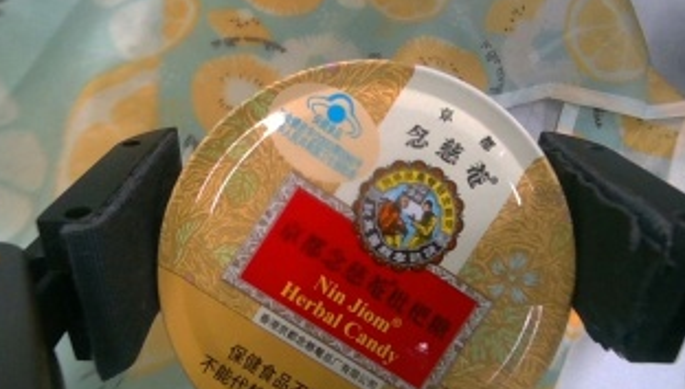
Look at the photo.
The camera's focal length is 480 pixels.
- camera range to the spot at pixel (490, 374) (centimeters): 7
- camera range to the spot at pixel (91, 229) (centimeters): 6
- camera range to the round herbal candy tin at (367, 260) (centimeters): 7
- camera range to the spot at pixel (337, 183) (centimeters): 7
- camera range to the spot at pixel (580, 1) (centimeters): 21
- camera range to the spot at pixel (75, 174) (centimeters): 18
